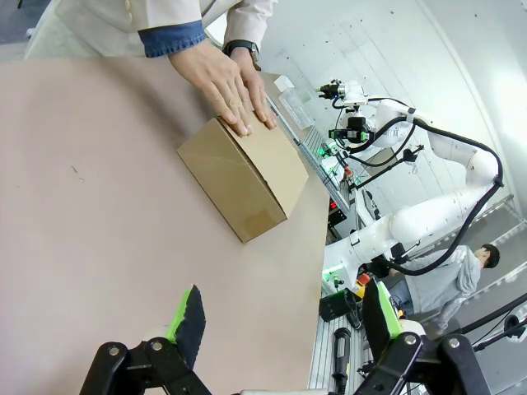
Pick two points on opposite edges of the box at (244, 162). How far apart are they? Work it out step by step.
Actual size ≈ 17.3 cm
Edge pixels: (213, 119), (285, 218)
Size in the image = √((285 − 213)² + (218 − 119)²) = 122 px
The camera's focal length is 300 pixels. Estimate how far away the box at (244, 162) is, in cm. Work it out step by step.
Depth = focal length × actual size / size in the image = 300 × 17.3 / 122 = 42.5 cm
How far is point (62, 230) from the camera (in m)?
0.227
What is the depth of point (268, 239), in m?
0.543
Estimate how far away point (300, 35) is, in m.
3.008
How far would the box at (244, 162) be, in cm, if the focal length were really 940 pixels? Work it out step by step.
Depth = focal length × actual size / size in the image = 940 × 17.3 / 122 = 133.3 cm
